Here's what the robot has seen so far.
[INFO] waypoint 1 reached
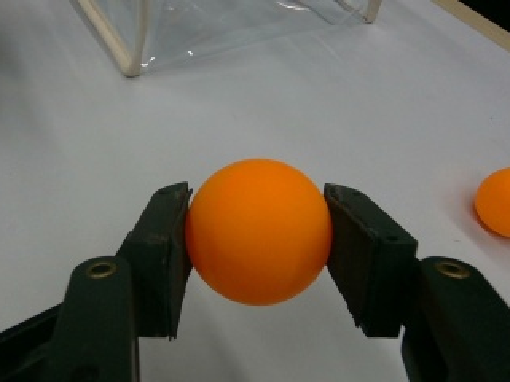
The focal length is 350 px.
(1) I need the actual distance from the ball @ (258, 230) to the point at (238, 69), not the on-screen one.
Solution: 7.9 in
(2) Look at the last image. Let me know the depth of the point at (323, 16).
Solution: 12.5 in
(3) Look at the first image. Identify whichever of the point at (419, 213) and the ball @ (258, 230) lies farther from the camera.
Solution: the point at (419, 213)
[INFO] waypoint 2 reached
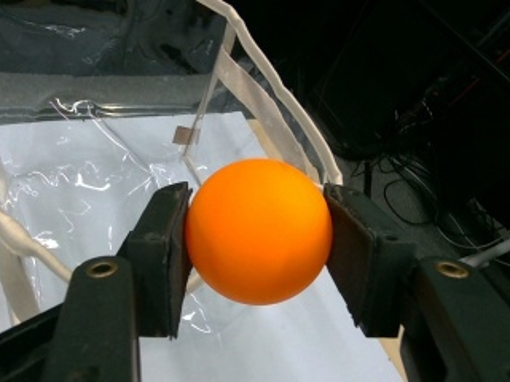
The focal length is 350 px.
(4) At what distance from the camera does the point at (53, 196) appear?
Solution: 13.8 in
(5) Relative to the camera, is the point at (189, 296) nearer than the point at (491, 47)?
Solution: yep
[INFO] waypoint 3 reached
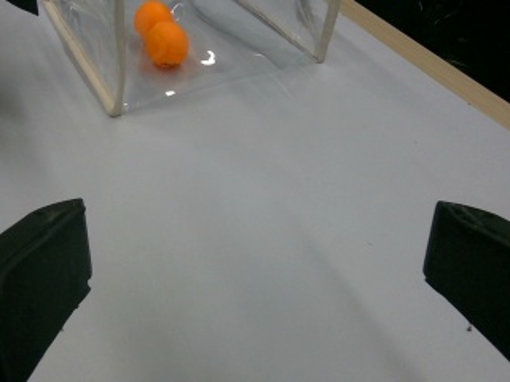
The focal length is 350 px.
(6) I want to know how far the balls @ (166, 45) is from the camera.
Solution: 12.0 in
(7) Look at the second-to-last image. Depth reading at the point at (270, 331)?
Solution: 14.3 in
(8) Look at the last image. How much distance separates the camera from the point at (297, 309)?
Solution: 8.2 in
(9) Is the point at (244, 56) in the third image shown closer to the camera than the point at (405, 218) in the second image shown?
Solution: yep
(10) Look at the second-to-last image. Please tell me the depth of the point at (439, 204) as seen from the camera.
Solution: 64.1 in
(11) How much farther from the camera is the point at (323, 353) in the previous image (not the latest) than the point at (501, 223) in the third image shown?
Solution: 11.5 in
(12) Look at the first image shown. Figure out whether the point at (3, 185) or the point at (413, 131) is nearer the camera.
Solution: the point at (3, 185)
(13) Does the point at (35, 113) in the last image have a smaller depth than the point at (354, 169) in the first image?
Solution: nope
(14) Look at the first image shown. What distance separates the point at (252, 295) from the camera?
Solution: 3.2 in
